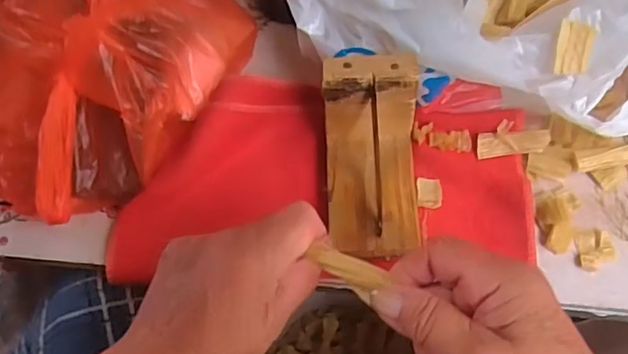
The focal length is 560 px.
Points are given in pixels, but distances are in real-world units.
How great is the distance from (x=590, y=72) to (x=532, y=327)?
0.652ft

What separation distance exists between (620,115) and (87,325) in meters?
0.390

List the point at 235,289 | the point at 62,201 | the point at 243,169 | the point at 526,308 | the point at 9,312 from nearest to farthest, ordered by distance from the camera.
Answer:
the point at 526,308
the point at 235,289
the point at 62,201
the point at 243,169
the point at 9,312

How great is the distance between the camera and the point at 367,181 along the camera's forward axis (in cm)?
37.7

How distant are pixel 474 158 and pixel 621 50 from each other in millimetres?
116

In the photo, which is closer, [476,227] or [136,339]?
[136,339]

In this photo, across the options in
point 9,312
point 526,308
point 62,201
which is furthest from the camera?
point 9,312

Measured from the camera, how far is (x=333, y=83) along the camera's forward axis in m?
0.346

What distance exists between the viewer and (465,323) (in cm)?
22.5

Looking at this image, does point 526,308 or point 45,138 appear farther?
point 45,138

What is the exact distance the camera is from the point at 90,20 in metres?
0.384

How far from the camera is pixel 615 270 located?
1.155ft

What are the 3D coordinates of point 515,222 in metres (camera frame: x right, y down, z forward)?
(0.136, 0.031, 0.366)

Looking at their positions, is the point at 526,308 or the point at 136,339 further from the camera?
the point at 136,339

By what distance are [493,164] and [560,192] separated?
5.1cm

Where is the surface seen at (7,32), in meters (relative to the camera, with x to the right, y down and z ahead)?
(-0.194, -0.091, 0.377)

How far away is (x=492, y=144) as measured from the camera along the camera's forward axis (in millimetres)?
396

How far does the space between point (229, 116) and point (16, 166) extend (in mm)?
141

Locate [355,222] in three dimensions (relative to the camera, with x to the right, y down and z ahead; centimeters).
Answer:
(2.7, 3.0, 36.3)

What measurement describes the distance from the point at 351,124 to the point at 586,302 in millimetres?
194

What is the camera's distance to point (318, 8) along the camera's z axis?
0.386 m

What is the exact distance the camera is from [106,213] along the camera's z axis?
15.94 inches

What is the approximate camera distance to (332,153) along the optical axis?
0.390 m
